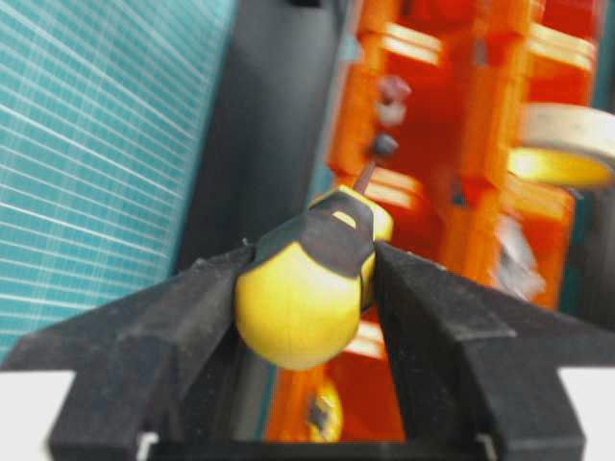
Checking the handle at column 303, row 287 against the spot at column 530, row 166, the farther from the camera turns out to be the spot at column 530, row 166.
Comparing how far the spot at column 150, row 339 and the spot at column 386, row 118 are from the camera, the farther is the spot at column 386, row 118.
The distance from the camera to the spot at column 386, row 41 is four hundred twenty-three millimetres.
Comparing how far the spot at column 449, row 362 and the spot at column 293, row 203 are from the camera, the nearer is the spot at column 449, row 362.
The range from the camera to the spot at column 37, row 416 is seventy-nine millimetres.
